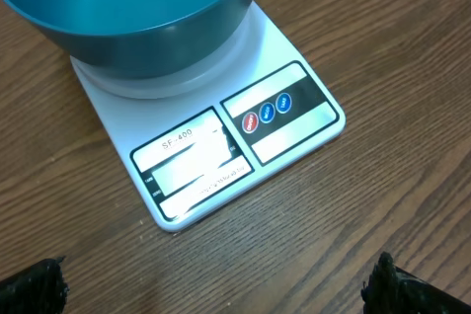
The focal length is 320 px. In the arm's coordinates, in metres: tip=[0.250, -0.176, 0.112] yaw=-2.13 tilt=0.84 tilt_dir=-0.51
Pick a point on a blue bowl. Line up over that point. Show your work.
Blue bowl: at (139, 31)
Going straight down, the gripper lands at: (230, 286)
Offset right in the image ≈ -0.039 m
Offset up in the image ≈ 0.111 m
Image right, in the arm's axes = (cos(yaw), sin(yaw)) = (cos(-2.13), sin(-2.13)) = (-0.531, -0.848)
Image up, in the arm's axes = (-sin(yaw), cos(yaw)) = (0.848, -0.531)
Move = offset right * image right + offset up * image up = -0.039 * (-0.531, -0.848) + 0.111 * (0.848, -0.531) = (0.115, -0.026) m
Goal = tip + move = (0.250, -0.176) + (0.115, -0.026) = (0.365, -0.202) m
Distance to move = sqrt(0.115^2 + (-0.026)^2) = 0.118 m
Lined up to begin with (within 0.02 m)? 0.118 >= 0.02, so no
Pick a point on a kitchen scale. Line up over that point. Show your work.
Kitchen scale: at (212, 124)
Going straight down, the gripper lands at: (230, 286)
Offset right in the image ≈ -0.011 m
Offset up in the image ≈ 0.105 m
Image right, in the arm's axes = (cos(yaw), sin(yaw)) = (cos(-2.13), sin(-2.13)) = (-0.531, -0.848)
Image up, in the arm's axes = (-sin(yaw), cos(yaw)) = (0.848, -0.531)
Move = offset right * image right + offset up * image up = -0.011 * (-0.531, -0.848) + 0.105 * (0.848, -0.531) = (0.095, -0.046) m
Goal = tip + move = (0.250, -0.176) + (0.095, -0.046) = (0.345, -0.222) m
Distance to move = sqrt(0.095^2 + (-0.046)^2) = 0.106 m
Lined up to begin with (within 0.02 m)? 0.106 >= 0.02, so no
